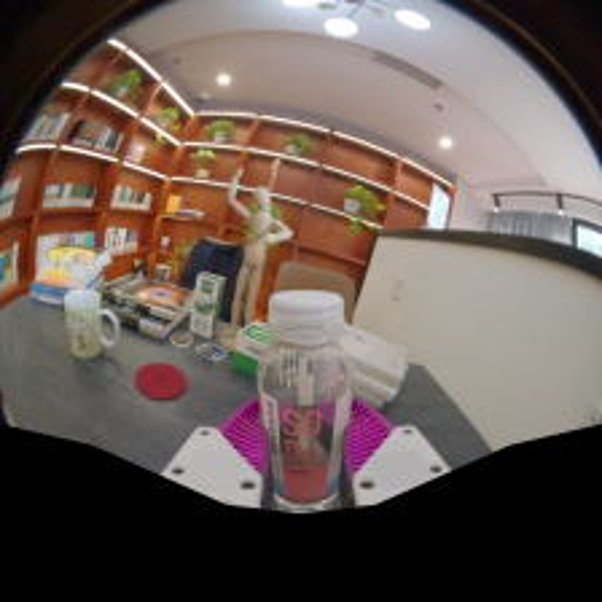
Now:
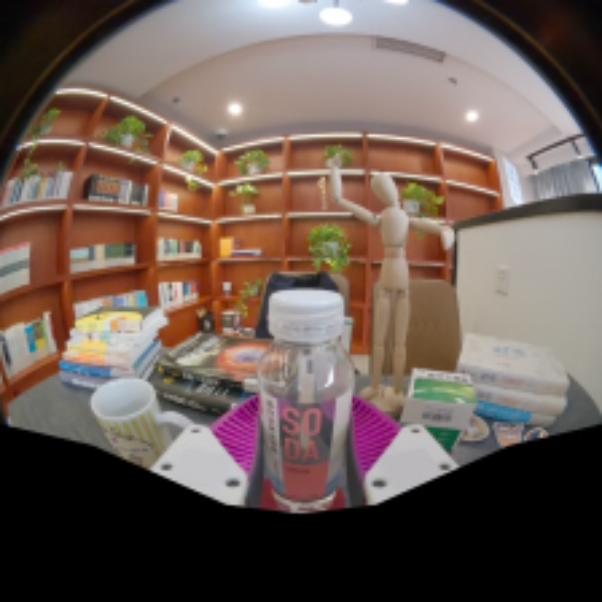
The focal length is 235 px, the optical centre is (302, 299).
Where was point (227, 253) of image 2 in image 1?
[172, 211]
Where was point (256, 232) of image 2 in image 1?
[203, 196]
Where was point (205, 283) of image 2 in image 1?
[146, 235]
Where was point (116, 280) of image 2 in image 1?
[73, 220]
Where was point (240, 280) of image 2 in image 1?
[178, 238]
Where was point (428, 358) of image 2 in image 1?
hidden
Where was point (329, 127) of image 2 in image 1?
[301, 116]
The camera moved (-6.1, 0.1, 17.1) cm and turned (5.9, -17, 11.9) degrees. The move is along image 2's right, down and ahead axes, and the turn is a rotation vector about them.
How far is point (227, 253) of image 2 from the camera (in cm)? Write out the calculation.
Match in image 1: (172, 211)
Lens distortion: too large to triangulate
Estimated depth ≈ 219.2 cm
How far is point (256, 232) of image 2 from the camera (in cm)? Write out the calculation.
Match in image 1: (203, 196)
Lens distortion: too large to triangulate
Estimated depth ≈ 222.3 cm
